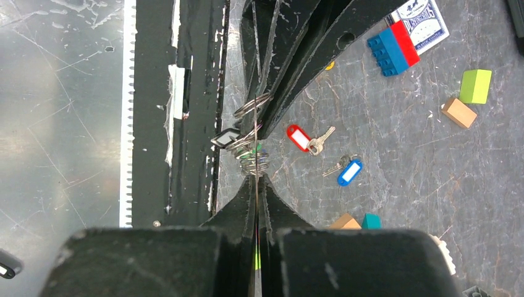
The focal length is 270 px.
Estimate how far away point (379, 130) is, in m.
0.416
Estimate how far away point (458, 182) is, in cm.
45.2
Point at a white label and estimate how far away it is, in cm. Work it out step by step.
Location: (351, 171)
Edges: (345, 179), (357, 164)
Size in the image = sqrt((357 - 345)^2 + (179 - 164)^2) = 19 px
Actual size ≈ 3.1 cm
Distance from the camera = focal length * actual size / size in the image = 270 * 3.1 / 19 = 44.1 cm
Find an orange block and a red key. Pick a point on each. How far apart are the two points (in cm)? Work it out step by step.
Orange block: at (463, 116), depth ≈ 41.8 cm
Red key: at (297, 135), depth ≈ 39.5 cm
Offset in the image plane ≈ 26.8 cm
Depth offset = 41.8 - 39.5 = 2.3 cm
Straight-line distance = sqrt(offset in the image plane^2 + depth offset^2) = sqrt(26.8^2 + 2.3^2) = 26.9 cm
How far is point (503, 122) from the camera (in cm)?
44.6
